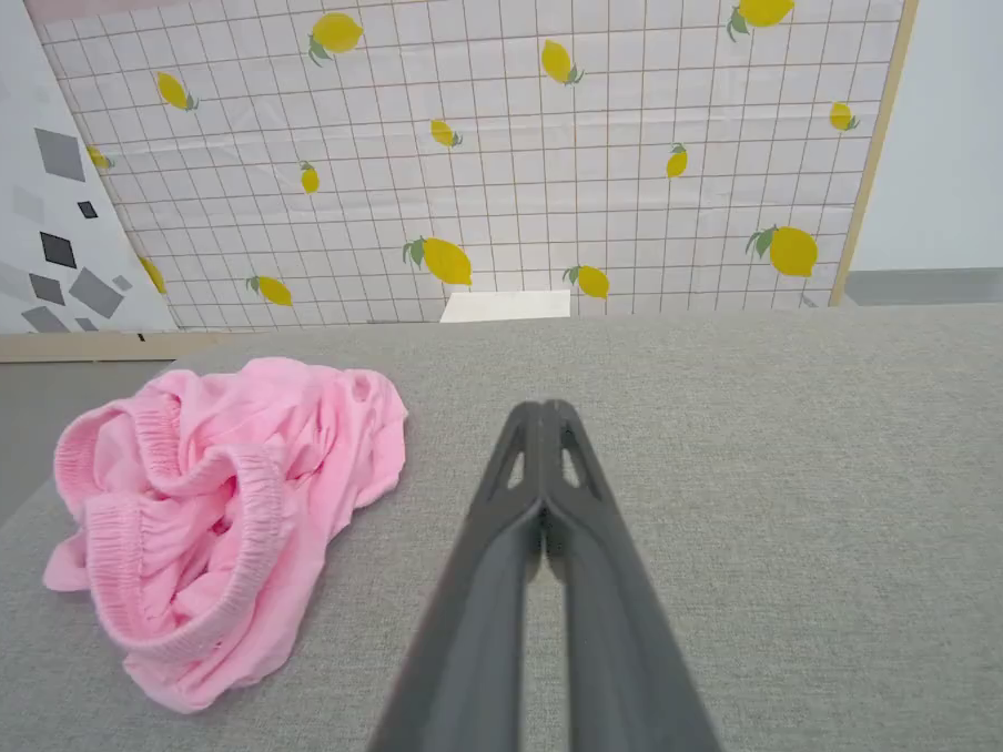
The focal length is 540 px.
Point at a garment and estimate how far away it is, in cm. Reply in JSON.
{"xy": [218, 469], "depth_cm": 22.4}
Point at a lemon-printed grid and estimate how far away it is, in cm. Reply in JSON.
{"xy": [553, 195], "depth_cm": 86.8}
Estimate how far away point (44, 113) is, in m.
0.84
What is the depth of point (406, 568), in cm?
25.8
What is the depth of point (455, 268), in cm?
95.7
